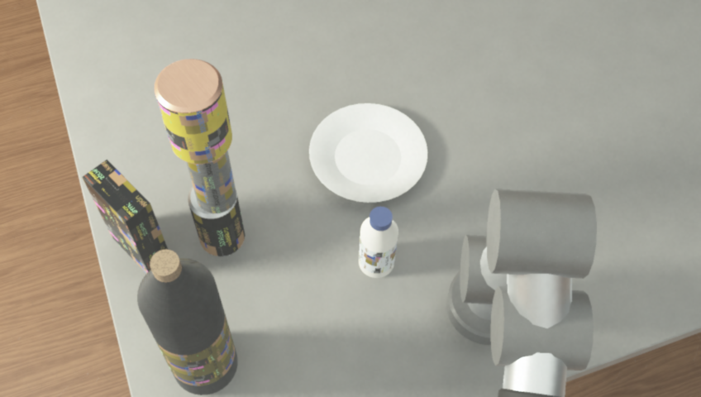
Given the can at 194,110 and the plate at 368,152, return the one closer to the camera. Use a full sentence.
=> Comparing the can at 194,110 and the plate at 368,152, the smaller distance from the camera belongs to the can.
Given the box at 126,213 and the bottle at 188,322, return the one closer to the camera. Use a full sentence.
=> Comparing the box at 126,213 and the bottle at 188,322, the smaller distance from the camera belongs to the bottle.
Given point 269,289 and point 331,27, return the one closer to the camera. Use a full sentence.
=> Comparing point 269,289 and point 331,27, the smaller distance from the camera belongs to point 269,289.
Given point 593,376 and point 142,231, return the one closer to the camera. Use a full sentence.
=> Comparing point 593,376 and point 142,231, the smaller distance from the camera belongs to point 142,231.
